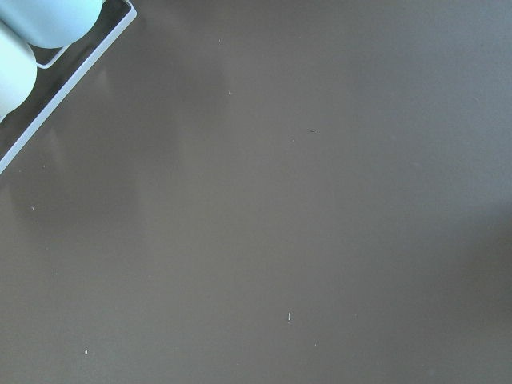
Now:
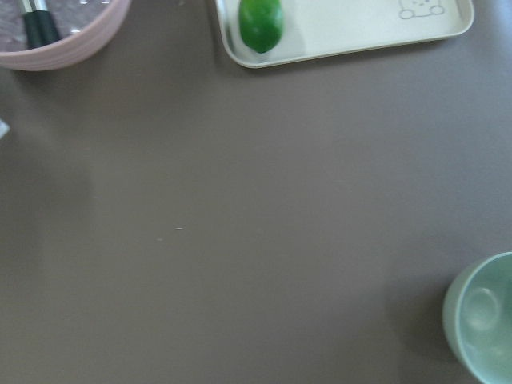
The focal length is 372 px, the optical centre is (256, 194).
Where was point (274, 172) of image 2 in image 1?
[424, 78]
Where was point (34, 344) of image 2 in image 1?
[189, 232]
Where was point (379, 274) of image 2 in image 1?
out of view
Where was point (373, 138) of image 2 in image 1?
out of view
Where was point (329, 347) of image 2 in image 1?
[461, 256]
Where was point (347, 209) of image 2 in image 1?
[495, 121]
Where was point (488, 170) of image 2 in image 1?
out of view
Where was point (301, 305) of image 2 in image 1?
[439, 214]
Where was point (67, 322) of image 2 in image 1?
[218, 214]
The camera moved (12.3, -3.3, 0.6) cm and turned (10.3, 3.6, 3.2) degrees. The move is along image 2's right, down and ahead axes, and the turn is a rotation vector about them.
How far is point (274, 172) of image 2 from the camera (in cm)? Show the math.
Same point in image 1: (424, 78)
Lens distortion: small
Without the rotation = (424, 78) rotated by (-10.3, -3.6, -3.2) degrees = (386, 142)
Disparity in x = 386 - 274 = 112 px
Pixels from centre = 386 - 256 = 130 px
Depth = (focal length · move right - pixels from centre · move ahead) / disparity = (372 · 12.3 - 130 · 0.6) / 112 = (4575.6 - 78) / 112 = 4497.6 / 112 = 40.2 cm
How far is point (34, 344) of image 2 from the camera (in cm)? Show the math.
Same point in image 1: (189, 232)
Lens distortion: small
Without the rotation = (189, 232) rotated by (-10.3, -3.6, -3.2) degrees = (166, 307)
Disparity in x = 166 - 34 = 132 px
Pixels from centre = 166 - 256 = -90 px
Depth = (focal length · move right - pixels from centre · move ahead) / disparity = (372 · 12.3 - (-90) · 0.6) / 132 = (4575.6 - (-54)) / 132 = 4629.6 / 132 = 35.1 cm
